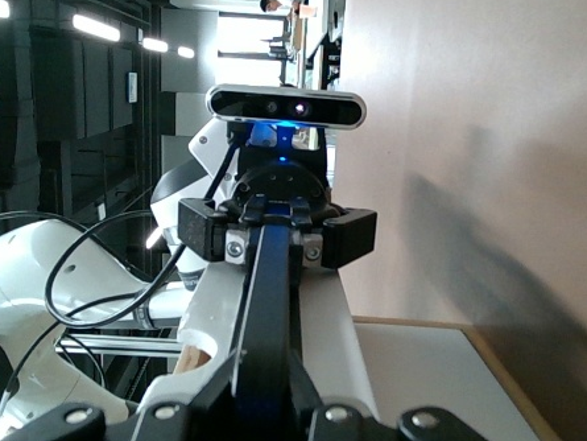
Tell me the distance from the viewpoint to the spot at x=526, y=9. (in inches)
12.4 inches
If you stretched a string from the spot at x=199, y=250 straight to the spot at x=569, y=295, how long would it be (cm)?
19.6 centimetres
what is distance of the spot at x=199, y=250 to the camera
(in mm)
279 millimetres
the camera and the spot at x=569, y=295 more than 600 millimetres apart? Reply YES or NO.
NO
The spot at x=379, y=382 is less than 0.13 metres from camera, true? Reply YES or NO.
NO
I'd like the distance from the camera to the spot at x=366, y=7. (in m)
0.967 metres
